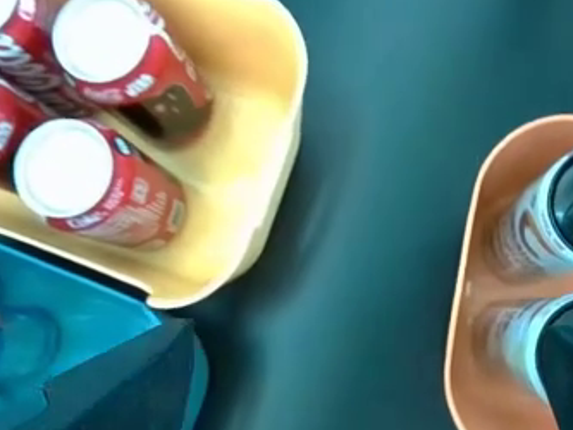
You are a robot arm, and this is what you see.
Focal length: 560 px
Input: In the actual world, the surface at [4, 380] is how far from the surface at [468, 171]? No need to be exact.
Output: 375 millimetres
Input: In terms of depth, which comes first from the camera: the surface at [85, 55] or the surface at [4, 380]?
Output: the surface at [85, 55]
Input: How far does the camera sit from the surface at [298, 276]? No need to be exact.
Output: 411 millimetres
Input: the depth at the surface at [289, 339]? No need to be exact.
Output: 404 millimetres
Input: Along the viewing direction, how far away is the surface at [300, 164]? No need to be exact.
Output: 425 millimetres
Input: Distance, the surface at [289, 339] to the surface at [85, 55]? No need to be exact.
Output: 228 millimetres
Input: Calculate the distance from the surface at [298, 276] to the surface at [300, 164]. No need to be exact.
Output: 84 millimetres
